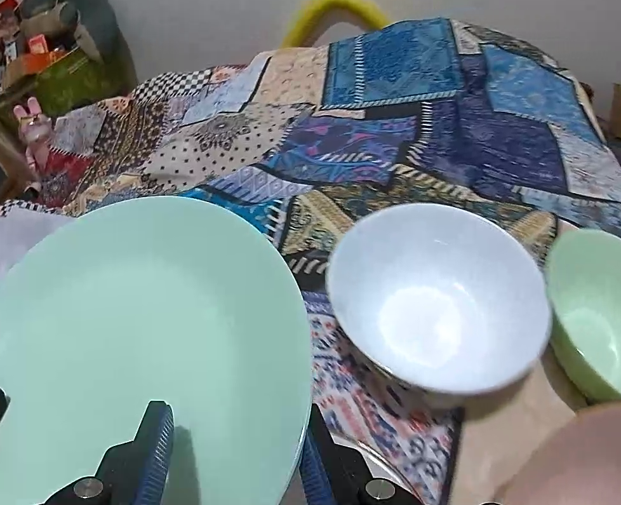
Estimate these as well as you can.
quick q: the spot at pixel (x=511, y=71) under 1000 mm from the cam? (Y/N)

Y

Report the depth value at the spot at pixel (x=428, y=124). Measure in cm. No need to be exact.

approx. 54 cm

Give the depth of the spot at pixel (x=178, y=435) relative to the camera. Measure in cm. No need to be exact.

approx. 11 cm

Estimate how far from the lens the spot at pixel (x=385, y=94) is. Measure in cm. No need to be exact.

approx. 63 cm

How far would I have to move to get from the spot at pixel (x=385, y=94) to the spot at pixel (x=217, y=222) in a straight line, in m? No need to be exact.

approx. 0.57 m

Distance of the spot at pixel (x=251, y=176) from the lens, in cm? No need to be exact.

approx. 41 cm

